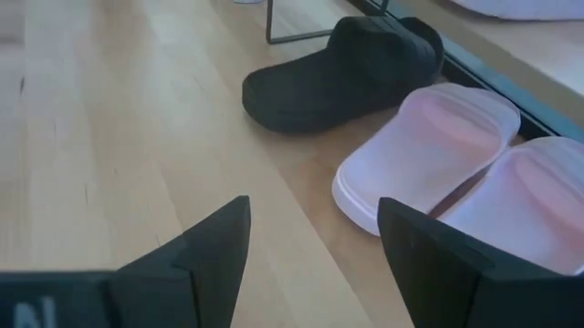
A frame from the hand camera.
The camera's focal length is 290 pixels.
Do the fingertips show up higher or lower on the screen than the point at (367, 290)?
Higher.

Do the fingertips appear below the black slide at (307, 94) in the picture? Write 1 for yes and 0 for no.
1.

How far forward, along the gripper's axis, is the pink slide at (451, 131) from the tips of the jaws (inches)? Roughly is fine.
About 8 inches.

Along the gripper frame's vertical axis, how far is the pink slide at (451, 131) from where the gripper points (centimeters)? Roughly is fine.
2 centimeters down.

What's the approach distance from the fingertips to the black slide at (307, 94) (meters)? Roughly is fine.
About 0.22 meters.

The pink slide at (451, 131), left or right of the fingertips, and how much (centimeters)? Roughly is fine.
15 centimeters right.

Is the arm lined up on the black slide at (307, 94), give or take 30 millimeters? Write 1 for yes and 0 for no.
1

